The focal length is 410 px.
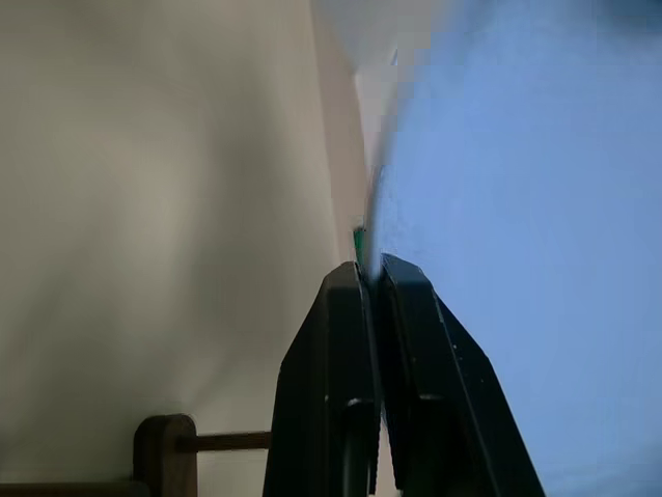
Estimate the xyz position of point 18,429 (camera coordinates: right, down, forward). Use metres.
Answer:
(-0.119, 0.069, 0.153)

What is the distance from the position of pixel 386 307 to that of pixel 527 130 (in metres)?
0.08

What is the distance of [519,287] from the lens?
0.408 ft

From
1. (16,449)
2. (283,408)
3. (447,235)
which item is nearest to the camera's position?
(283,408)

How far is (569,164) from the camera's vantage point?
5.01 inches

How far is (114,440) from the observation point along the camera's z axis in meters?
0.19

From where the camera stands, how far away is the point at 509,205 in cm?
12.1

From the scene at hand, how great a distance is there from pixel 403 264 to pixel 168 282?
19.0cm

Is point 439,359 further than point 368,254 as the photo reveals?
No

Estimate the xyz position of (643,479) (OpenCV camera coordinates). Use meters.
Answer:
(0.102, 0.076, 0.135)

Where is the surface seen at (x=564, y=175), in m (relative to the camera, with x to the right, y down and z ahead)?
(0.072, -0.022, 0.127)

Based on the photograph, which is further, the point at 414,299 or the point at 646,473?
the point at 646,473

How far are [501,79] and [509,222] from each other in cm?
4.0

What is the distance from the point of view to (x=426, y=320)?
6.9cm

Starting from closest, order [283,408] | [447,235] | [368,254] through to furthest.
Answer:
[283,408], [368,254], [447,235]

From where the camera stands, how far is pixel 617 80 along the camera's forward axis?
0.13 metres

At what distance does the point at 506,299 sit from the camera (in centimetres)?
12.3

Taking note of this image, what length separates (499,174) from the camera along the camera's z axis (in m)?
0.12

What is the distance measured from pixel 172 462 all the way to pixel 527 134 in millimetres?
205

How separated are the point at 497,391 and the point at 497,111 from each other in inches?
3.23

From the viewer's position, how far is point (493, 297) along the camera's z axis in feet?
0.40

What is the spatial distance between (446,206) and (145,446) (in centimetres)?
18.2

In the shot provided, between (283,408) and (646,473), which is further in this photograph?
(646,473)
